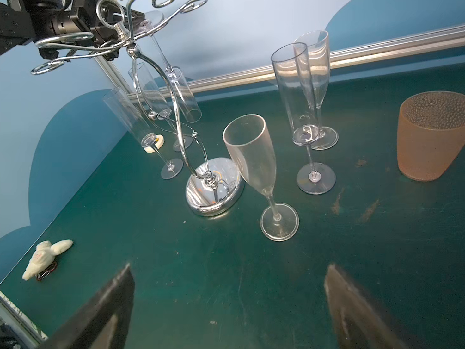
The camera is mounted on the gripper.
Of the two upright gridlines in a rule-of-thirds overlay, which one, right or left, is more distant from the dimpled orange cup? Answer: left
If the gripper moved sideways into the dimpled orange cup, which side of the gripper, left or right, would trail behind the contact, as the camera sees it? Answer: left
